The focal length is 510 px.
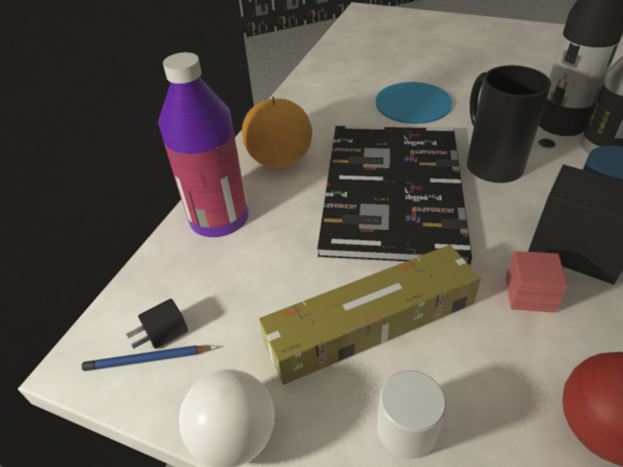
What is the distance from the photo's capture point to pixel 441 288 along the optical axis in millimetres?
431

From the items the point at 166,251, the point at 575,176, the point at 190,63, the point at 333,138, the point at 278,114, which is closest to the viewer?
the point at 190,63

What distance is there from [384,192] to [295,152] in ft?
0.365

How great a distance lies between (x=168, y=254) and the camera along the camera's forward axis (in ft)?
1.729

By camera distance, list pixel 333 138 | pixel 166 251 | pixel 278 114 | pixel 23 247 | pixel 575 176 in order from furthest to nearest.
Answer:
pixel 23 247, pixel 333 138, pixel 278 114, pixel 166 251, pixel 575 176

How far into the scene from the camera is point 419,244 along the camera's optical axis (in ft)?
1.650

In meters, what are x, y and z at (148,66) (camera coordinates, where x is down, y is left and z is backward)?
(-0.282, 0.276, -0.861)

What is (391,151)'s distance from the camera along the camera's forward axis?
0.613 meters

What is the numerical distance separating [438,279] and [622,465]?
179 mm

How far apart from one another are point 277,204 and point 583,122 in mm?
390

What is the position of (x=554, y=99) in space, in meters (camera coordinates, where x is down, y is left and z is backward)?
(-0.162, -0.294, -0.616)

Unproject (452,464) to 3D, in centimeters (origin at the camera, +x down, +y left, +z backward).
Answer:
(16.5, -10.1, -36.5)

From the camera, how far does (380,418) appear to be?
362mm

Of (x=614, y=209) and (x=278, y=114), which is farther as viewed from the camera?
(x=278, y=114)

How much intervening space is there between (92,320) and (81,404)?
84 mm

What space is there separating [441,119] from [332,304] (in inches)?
14.30

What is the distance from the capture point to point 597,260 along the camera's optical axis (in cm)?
46.2

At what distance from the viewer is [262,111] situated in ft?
1.880

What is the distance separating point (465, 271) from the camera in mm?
443

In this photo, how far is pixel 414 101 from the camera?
27.72 inches

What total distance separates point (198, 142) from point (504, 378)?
32.7 cm

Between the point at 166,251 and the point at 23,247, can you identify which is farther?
the point at 23,247
